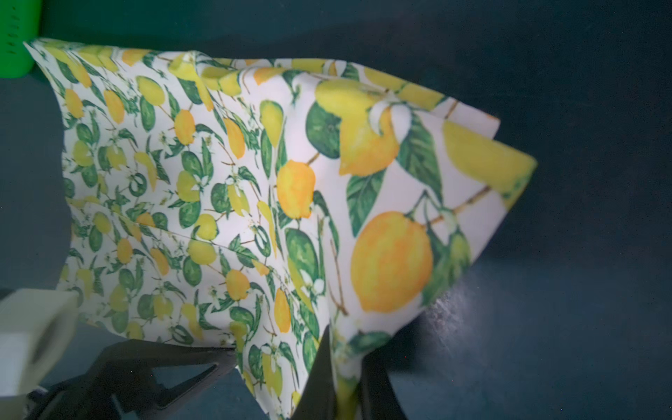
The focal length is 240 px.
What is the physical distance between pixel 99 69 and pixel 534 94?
28.1cm

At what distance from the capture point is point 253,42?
0.153m

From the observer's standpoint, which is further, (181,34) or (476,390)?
(181,34)

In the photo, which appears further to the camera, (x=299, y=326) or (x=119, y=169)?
(x=119, y=169)

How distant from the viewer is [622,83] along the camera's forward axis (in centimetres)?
10.0

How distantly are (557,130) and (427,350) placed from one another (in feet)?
0.430

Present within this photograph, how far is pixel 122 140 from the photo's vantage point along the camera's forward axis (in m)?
0.190

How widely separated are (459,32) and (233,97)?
0.387ft

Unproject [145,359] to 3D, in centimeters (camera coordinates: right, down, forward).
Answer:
(-14.9, 10.9, 17.7)

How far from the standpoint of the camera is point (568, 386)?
12.4cm

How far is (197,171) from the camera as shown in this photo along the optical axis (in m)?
0.167

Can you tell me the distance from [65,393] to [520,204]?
0.925 ft

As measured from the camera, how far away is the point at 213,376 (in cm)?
18.8

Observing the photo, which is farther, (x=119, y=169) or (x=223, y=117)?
(x=119, y=169)

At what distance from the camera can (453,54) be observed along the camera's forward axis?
0.388 ft

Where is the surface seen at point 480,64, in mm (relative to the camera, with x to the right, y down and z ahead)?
(67, -64, 115)

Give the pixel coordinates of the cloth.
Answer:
[291,189]

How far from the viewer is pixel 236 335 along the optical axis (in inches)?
6.80
